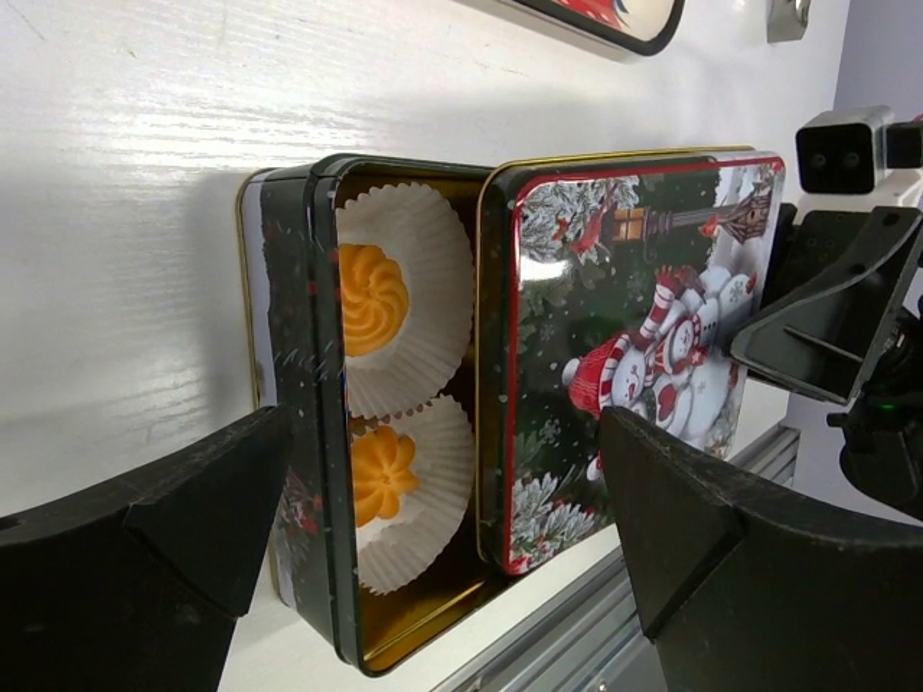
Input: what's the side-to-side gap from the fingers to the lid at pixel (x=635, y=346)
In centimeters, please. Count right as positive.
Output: +7.4
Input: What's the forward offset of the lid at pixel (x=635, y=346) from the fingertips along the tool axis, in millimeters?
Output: 62
